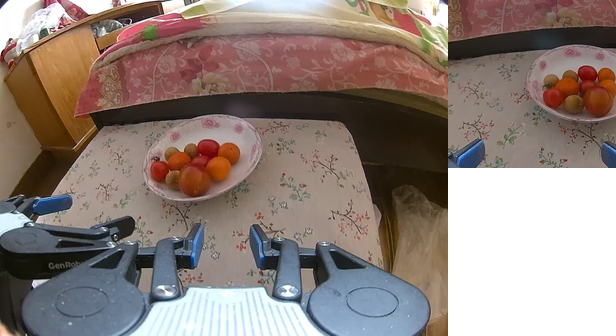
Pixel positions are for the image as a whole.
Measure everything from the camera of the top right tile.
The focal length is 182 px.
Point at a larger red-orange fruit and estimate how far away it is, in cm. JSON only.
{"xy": [598, 101], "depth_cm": 23.2}
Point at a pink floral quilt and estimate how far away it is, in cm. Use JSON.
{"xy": [545, 3], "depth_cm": 33.0}
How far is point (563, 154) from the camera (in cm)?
23.0
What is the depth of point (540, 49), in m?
0.392
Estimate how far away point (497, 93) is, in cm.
31.2
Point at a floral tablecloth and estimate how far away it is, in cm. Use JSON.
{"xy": [472, 94], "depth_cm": 31.2}
